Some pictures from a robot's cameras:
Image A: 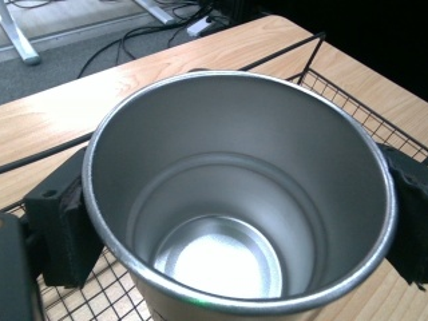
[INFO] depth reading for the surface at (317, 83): 0.42m
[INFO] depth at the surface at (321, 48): 0.49m
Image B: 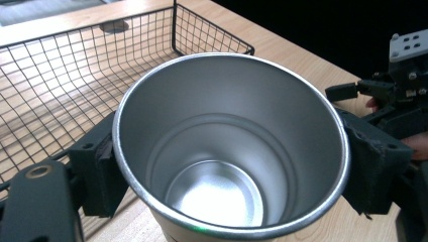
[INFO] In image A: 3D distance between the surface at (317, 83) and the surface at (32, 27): 1.74m
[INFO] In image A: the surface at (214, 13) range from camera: 1.81m
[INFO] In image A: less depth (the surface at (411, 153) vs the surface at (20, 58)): The surface at (411, 153)
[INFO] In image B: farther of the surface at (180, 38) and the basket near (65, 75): The surface at (180, 38)
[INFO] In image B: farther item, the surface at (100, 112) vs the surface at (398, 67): The surface at (100, 112)
